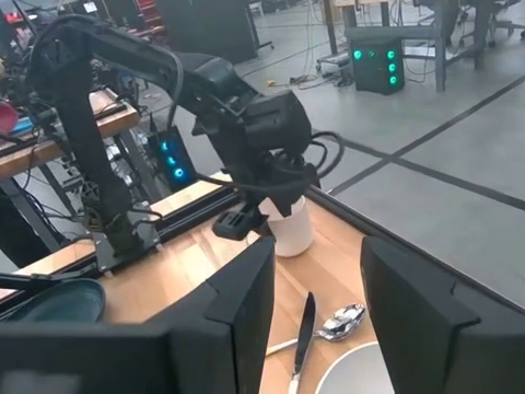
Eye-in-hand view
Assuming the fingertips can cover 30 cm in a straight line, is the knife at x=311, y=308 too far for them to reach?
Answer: Yes.
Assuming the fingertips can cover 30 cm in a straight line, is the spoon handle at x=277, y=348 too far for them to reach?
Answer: Yes.
